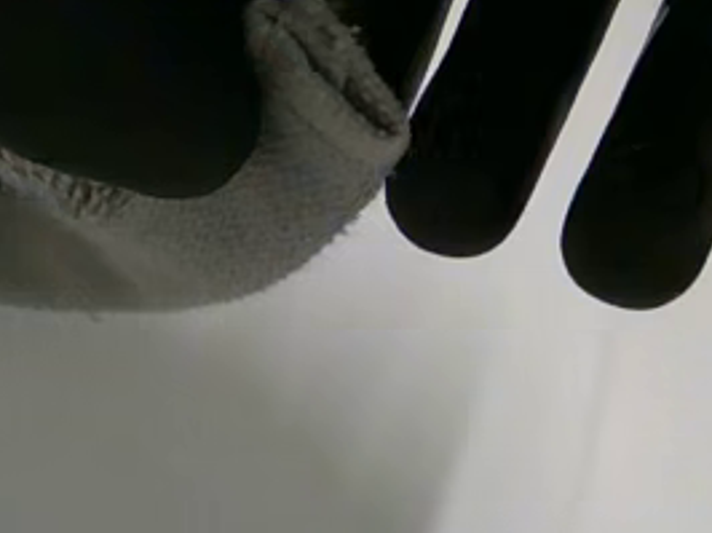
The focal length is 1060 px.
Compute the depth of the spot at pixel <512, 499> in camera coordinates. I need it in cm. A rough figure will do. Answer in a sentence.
The spot at pixel <512, 499> sits 25 cm from the camera.
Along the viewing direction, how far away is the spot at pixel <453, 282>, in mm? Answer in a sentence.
From the lens, the spot at pixel <453, 282> is about 290 mm away.
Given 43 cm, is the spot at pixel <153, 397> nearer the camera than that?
yes
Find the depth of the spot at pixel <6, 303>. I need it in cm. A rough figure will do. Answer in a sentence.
The spot at pixel <6, 303> has a depth from the camera of 19 cm.
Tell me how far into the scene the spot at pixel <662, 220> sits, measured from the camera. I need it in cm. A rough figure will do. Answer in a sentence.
Along the camera's viewing axis, the spot at pixel <662, 220> is 12 cm out.
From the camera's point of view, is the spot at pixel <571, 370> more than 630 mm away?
no
